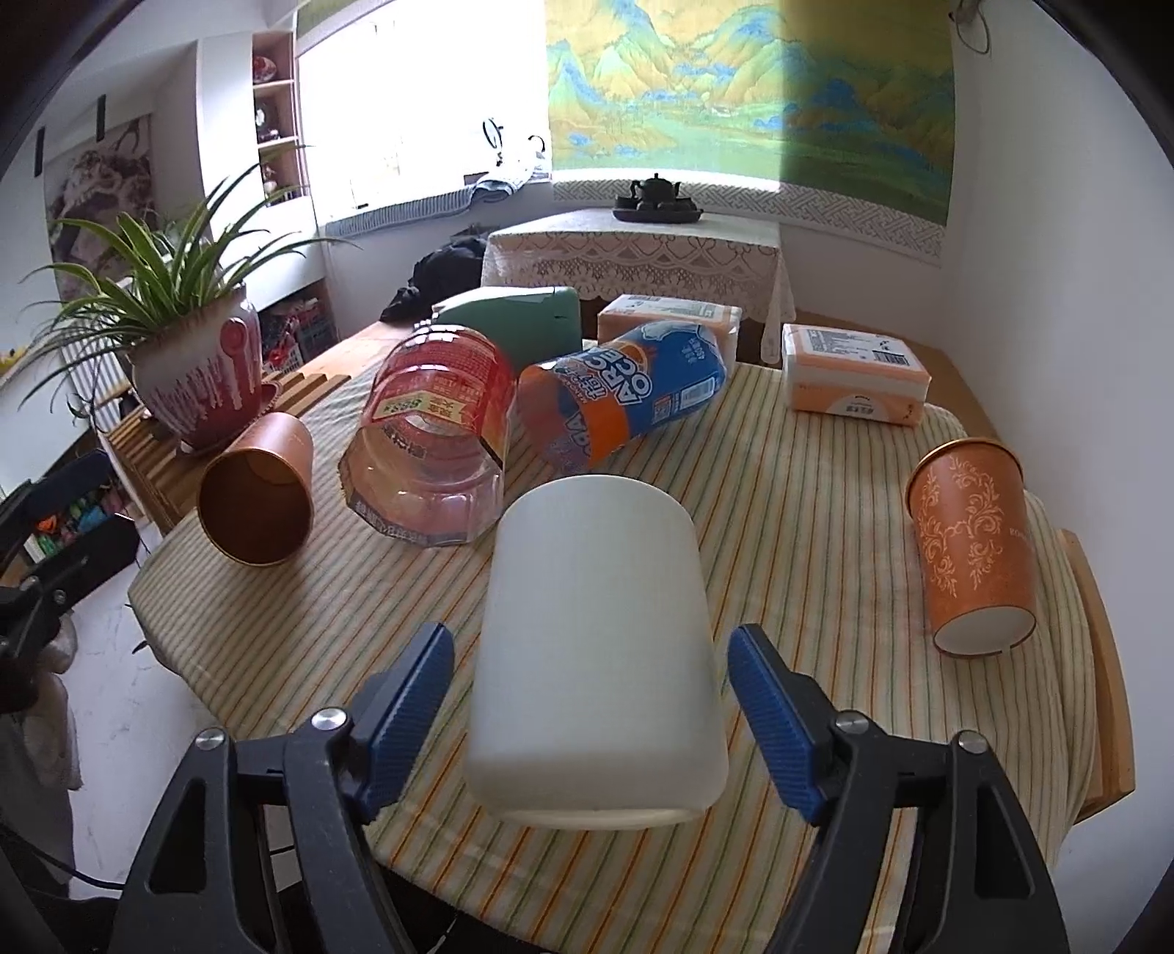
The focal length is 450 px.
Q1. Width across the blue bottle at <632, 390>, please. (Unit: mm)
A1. 56 millimeters.

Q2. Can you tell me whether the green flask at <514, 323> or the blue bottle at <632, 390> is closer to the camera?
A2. The blue bottle.

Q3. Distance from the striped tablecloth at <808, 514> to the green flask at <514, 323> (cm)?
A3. 22.2 centimeters.

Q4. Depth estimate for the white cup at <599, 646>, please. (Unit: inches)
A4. 3.8 inches.

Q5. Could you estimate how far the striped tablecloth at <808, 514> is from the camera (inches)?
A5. 9.1 inches.

